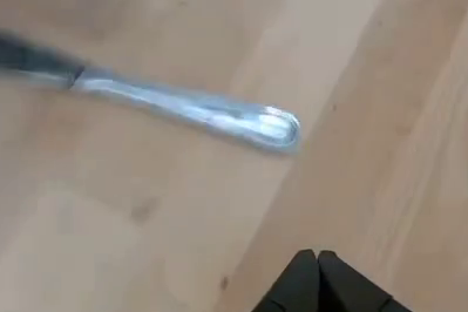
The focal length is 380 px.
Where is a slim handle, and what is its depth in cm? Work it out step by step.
Position in the image: (262, 124)
Edges: (85, 71), (298, 137)
Apparent size = √((298 - 85)² + (137 - 71)²) = 223 px
True size ≈ 10.5 cm
Distance = focal length · true size / apparent size = 380 · 10.5 / 223 = 17.9 cm
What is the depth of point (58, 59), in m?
0.175
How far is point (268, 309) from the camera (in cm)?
7.0
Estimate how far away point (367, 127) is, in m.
0.197
